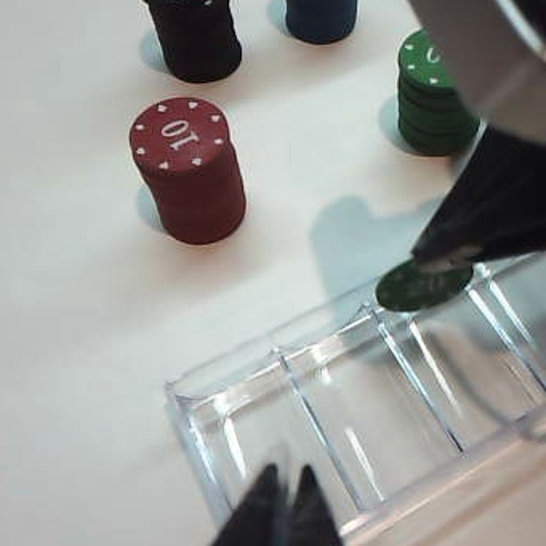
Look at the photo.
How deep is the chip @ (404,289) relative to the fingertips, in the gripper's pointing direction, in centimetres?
About 16.7 centimetres
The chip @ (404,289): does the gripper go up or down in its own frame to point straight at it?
Down
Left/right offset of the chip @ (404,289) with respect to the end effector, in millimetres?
Right by 26 millimetres
